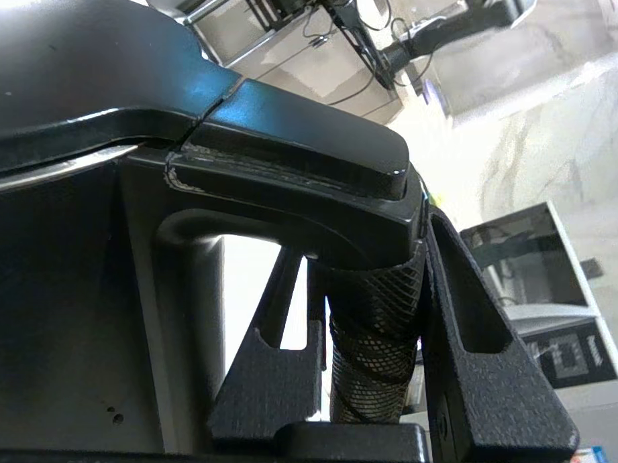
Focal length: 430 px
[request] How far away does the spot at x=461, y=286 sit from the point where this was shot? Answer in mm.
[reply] Somewhere near 93 millimeters.
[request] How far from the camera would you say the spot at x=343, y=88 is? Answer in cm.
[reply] Its depth is about 135.6 centimeters.
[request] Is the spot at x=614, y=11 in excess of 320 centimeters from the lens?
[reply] No
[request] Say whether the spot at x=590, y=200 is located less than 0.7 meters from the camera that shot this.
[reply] No
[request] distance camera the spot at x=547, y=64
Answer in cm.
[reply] About 164.3 centimeters.
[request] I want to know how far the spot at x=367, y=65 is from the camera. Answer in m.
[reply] Its depth is about 1.239 meters.
